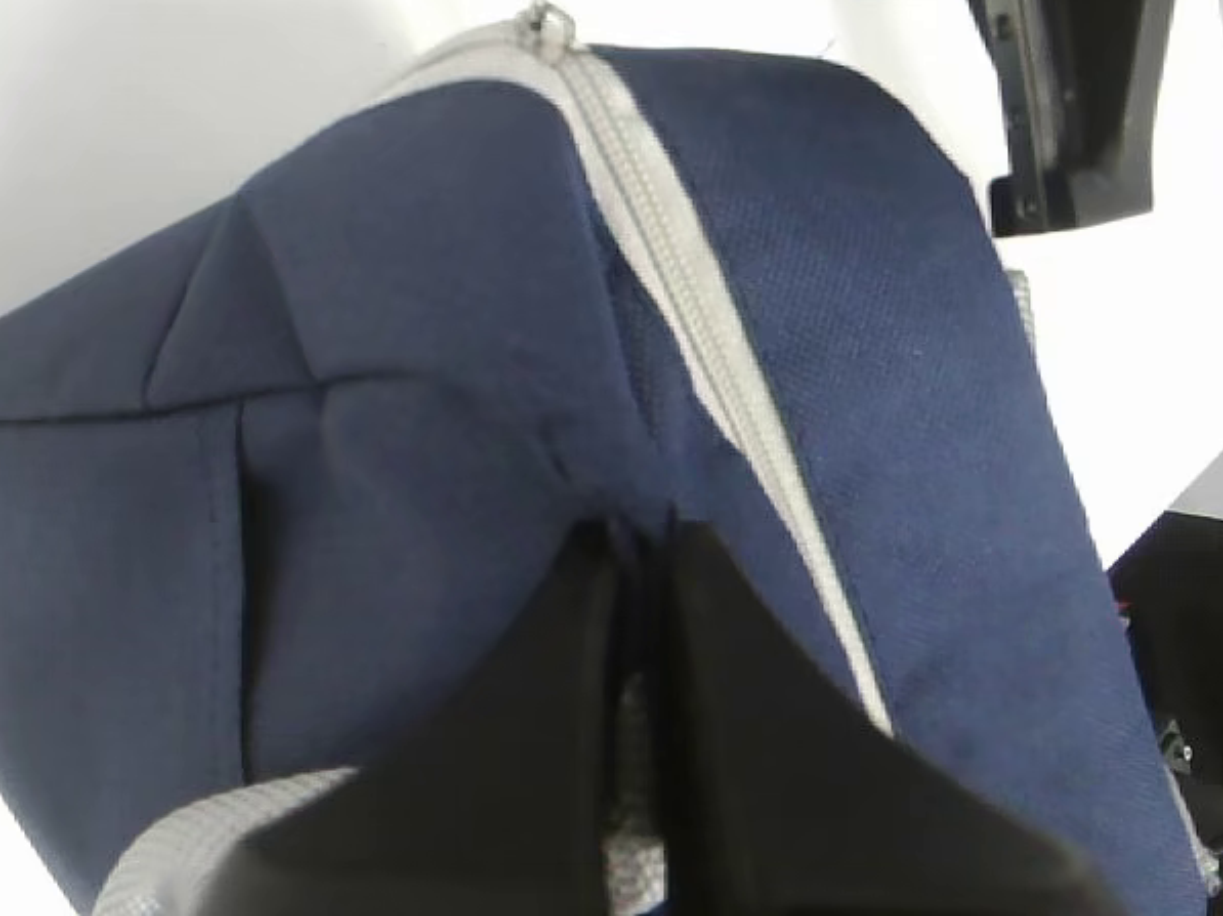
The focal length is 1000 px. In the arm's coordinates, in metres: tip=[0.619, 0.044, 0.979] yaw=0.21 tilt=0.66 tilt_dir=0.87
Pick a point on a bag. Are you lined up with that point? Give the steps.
Bag: at (638, 289)
Spot straight below the gripper: (263, 514)
Gap right in the picture: about -0.002 m
Gap up in the picture: about 0.047 m
Picture right, in the arm's axes = (cos(yaw), sin(yaw)) = (cos(0.21), sin(0.21)) = (0.978, 0.208)
Picture up, in the arm's axes = (-sin(yaw), cos(yaw)) = (-0.208, 0.978)
Move = gap right * picture right + gap up * picture up = -0.002 * (0.978, 0.208) + 0.047 * (-0.208, 0.978) = (-0.012, 0.046) m
New position = tip + move = (0.619, 0.044) + (-0.012, 0.046) = (0.607, 0.090) m
Distance to move = sqrt((-0.012)^2 + 0.046^2) = 0.048 m
Lined up (within 0.02 m)? 0.048 >= 0.02, so no
